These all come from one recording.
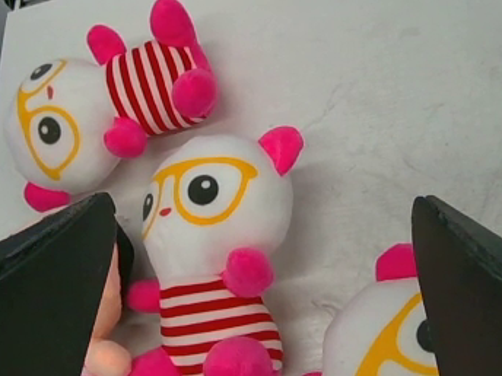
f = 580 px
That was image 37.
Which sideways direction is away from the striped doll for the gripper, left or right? right
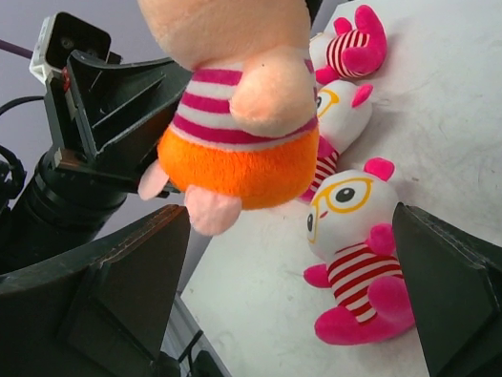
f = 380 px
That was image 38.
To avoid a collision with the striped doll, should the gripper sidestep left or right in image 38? left
